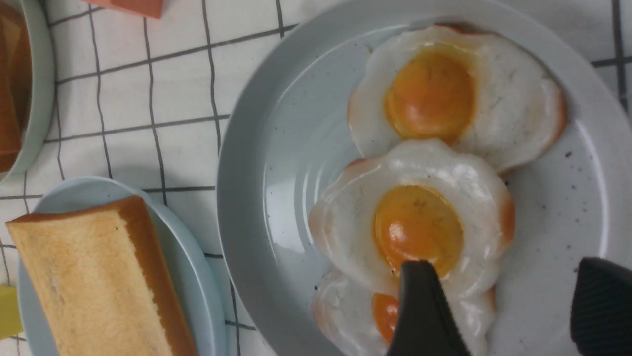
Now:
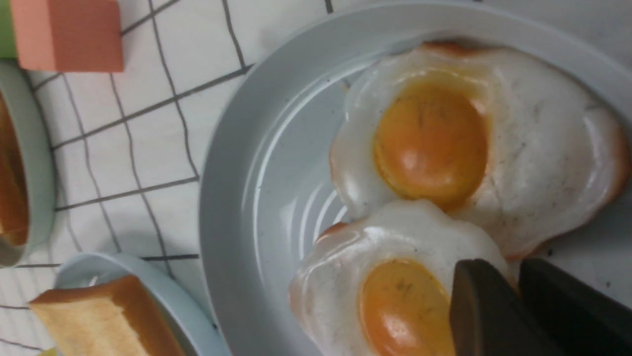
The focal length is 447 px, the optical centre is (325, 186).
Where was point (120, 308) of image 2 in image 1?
[124, 222]
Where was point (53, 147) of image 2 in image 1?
[59, 81]
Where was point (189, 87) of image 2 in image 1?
[225, 38]
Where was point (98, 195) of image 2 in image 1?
[103, 128]
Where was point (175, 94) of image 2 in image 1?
[209, 43]
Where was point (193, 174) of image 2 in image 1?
[213, 113]
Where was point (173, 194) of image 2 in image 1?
[186, 131]
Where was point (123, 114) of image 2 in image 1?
[149, 57]
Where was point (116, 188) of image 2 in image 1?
[125, 123]
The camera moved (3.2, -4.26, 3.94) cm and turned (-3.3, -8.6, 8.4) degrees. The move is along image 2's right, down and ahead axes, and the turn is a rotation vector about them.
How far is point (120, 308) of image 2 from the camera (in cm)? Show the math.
Match in image 1: (124, 222)
Lens distortion: small
Corrected for the turn = (124, 222) rotated by (3.3, 8.6, -8.4) degrees = (206, 218)
Disparity in y = 218 - 308 = -90 px
Pixels from centre = 218 - 186 = 32 px
Depth = (focal length * move down - pixels from centre * move ahead) / disparity = (447 * (-4.26) - 32 * 3.94) / (-90) = (-1904.22 - 126.08) / (-90) = -2030.3 / (-90) = 22.6 cm
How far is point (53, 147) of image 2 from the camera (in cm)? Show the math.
Match in image 1: (59, 81)
Lens distortion: small
Corrected for the turn = (59, 81) rotated by (3.3, 8.6, -8.4) degrees = (127, 96)
Disparity in x = 127 - 53 = 74 px
Pixels from centre = 127 - 325 = -198 px
Depth = (focal length * move right - pixels from centre * move ahead) / disparity = (447 * 3.2 - (-198) * 3.94) / 74 = (1430.4 - (-780.12)) / 74 = 2210.52 / 74 = 29.9 cm
